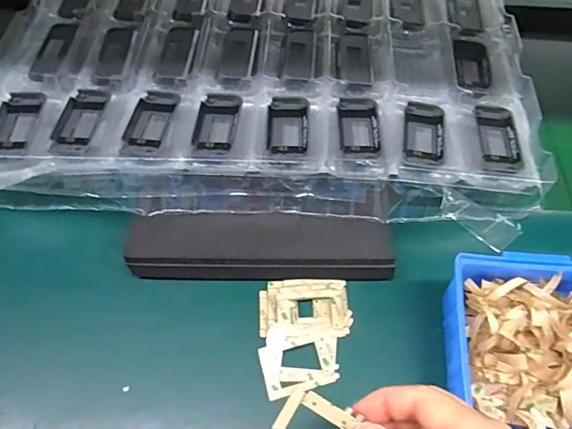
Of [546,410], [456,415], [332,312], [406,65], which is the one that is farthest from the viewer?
[406,65]

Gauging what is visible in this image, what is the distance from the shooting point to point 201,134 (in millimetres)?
404

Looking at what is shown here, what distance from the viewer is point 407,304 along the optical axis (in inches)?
14.85

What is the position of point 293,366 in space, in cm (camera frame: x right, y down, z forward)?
(0.7, 11.9, 35.3)

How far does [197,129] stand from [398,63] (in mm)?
221

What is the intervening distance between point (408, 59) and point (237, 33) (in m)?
0.18

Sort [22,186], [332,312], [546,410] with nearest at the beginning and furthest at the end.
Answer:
[546,410], [332,312], [22,186]

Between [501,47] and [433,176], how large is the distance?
202mm

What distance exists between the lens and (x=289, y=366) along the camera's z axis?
353mm

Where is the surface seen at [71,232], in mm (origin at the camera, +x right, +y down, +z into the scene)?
(-196, 17, 436)

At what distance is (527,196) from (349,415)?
0.878ft

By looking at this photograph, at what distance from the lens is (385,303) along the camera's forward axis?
38.1 cm

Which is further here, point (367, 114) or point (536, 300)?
point (367, 114)

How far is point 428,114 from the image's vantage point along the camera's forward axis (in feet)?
1.35

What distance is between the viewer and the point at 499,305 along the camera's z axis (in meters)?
0.33

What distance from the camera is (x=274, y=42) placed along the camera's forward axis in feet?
1.57

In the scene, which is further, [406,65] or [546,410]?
[406,65]

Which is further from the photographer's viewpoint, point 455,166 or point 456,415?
point 455,166

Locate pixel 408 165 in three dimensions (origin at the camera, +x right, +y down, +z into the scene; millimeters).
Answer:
(104, -41, 378)

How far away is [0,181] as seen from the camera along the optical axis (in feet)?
1.34

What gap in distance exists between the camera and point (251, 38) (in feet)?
1.54

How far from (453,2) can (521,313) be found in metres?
0.37
